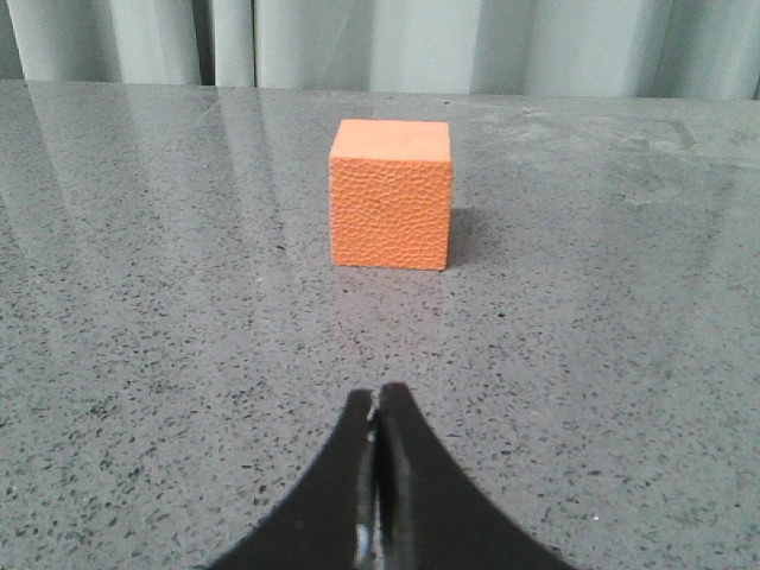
What's the actual width across the orange cube? Answer: Roughly 5.7 cm.
I'd like the distance from the camera to the orange cube. Answer: Roughly 27.6 cm.
longest dimension the orange cube Answer: Roughly 8.1 cm.
